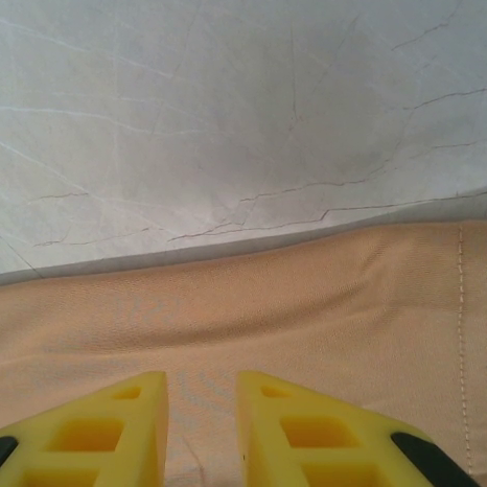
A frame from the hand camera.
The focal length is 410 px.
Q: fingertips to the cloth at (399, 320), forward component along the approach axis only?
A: ~3.5 centimeters
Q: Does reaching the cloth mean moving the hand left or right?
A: right
